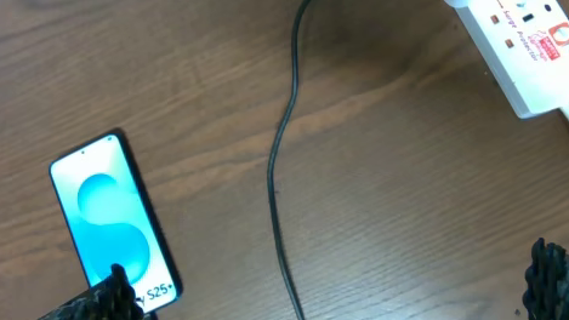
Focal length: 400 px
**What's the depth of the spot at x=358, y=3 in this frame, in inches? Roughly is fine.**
It's 13 in away.

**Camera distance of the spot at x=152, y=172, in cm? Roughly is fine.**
36 cm or so.

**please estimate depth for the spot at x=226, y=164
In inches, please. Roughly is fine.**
Around 14 in.

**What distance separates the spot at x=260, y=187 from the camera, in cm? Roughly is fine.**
Roughly 34 cm.

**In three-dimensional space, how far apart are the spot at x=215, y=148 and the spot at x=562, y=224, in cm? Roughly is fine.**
My estimate is 29 cm.

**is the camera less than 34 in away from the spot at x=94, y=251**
yes

